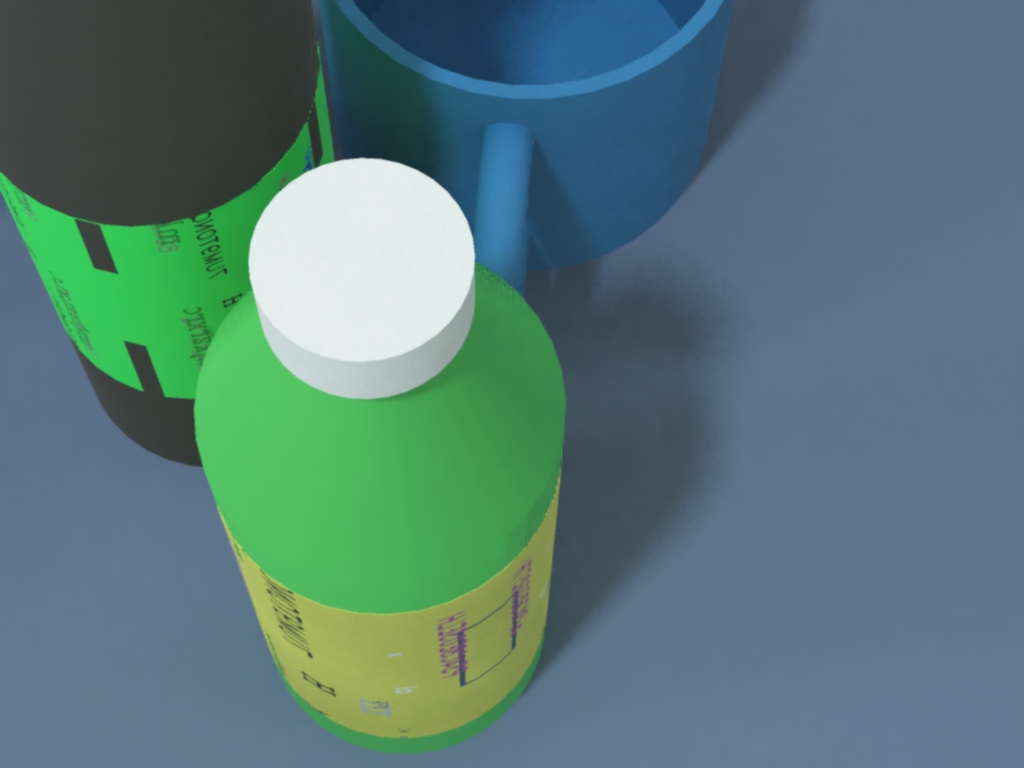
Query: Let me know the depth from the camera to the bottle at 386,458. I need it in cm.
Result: 29.3 cm
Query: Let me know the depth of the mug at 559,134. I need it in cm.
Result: 40.7 cm
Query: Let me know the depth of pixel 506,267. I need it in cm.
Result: 39.6 cm
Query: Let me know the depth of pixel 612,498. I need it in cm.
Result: 44.3 cm
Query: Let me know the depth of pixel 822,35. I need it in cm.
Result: 48.8 cm
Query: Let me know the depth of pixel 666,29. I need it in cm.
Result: 48.3 cm
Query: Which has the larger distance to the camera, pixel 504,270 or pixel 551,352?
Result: pixel 504,270
